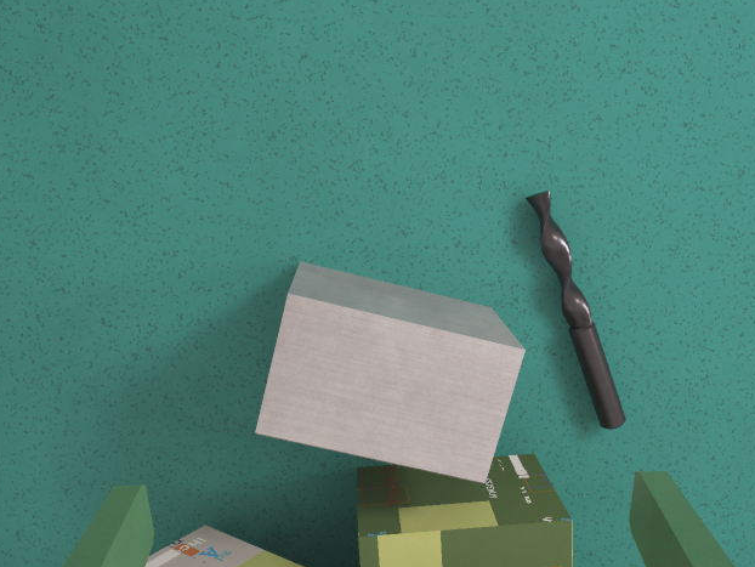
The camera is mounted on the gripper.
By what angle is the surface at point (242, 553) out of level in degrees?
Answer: 90
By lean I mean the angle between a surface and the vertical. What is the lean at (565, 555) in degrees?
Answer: 90
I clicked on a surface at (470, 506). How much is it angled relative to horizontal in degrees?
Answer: 90
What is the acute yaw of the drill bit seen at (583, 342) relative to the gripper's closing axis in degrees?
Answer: 71
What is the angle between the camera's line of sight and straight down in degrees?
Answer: 12
